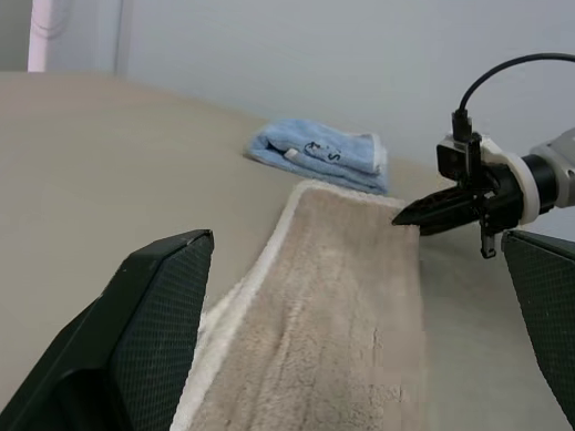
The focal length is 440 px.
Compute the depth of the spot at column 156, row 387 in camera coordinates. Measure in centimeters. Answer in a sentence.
In this image, the depth of the spot at column 156, row 387 is roughly 7.2 centimeters.
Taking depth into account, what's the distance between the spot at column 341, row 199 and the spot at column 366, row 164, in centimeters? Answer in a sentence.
The segment joining the spot at column 341, row 199 and the spot at column 366, row 164 has a length of 6.7 centimeters.
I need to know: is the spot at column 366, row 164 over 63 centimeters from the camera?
no
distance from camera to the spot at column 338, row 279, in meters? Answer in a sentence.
The spot at column 338, row 279 is at a depth of 0.276 meters.
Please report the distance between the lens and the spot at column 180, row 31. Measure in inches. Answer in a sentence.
Measured from the camera, the spot at column 180, row 31 is 30.9 inches away.
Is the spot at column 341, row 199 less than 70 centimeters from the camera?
yes
